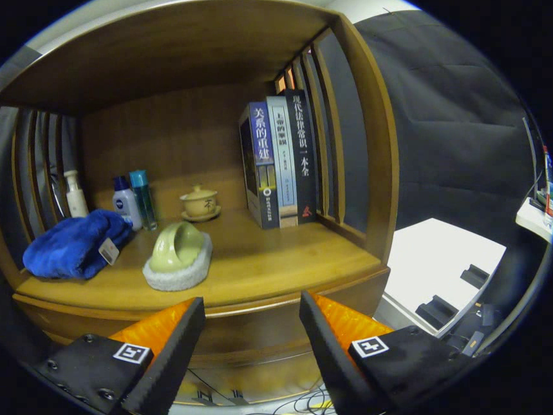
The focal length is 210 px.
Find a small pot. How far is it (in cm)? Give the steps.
Location: (199, 201)
Opposite edges: (183, 204), (215, 195)
Apparent size = √((215 − 183)² + (204 − 195)²) = 33 px
True size ≈ 7.3 cm
Depth = focal length × true size / apparent size = 210 × 7.3 / 33 = 46.5 cm
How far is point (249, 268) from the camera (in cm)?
24.8
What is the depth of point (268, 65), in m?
0.345
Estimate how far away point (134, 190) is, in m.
0.412
